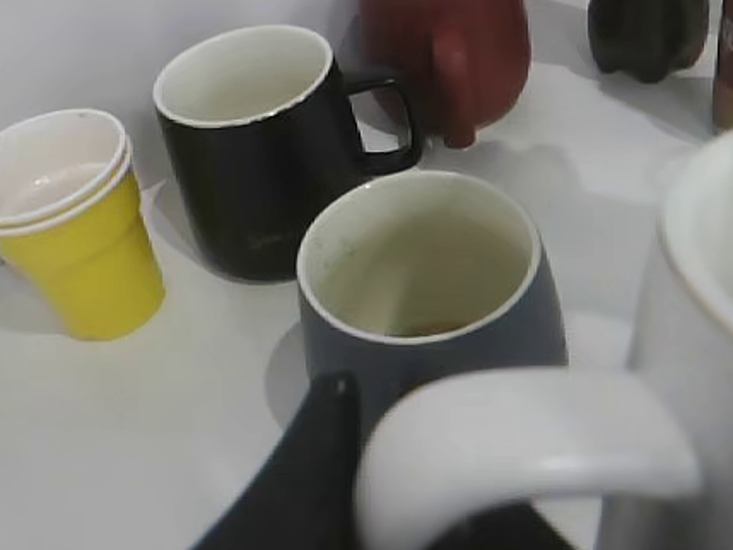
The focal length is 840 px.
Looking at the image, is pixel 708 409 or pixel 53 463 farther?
pixel 53 463

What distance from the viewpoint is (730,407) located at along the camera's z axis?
7.2 centimetres

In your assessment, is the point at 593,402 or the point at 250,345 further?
the point at 250,345

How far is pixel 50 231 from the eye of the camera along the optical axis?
1.071 ft

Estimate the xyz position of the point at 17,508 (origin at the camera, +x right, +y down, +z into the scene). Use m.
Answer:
(-0.132, 0.088, 0.328)

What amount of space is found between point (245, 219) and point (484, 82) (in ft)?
0.48

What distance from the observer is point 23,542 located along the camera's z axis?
31.7 centimetres

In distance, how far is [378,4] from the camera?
417 mm

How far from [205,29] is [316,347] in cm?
24.5

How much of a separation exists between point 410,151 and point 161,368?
15.1 cm

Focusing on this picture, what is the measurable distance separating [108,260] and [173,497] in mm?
102

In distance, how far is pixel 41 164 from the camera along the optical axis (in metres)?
0.37

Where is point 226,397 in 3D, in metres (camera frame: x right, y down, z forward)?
(-0.057, 0.050, 0.349)

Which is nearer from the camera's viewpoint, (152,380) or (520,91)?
(152,380)

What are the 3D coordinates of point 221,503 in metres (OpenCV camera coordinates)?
(-0.053, 0.083, 0.314)

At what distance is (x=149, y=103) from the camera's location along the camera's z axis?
0.45 metres

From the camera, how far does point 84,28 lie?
0.41m

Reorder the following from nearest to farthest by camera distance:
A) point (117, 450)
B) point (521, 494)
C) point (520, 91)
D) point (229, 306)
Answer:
point (521, 494) → point (117, 450) → point (229, 306) → point (520, 91)

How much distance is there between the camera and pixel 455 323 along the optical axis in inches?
12.90

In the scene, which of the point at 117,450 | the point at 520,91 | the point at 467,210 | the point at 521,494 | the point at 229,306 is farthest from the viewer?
the point at 520,91

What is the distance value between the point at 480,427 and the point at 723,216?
4.3 centimetres

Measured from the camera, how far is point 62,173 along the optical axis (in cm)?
37.1

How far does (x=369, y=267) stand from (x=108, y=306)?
0.423 feet
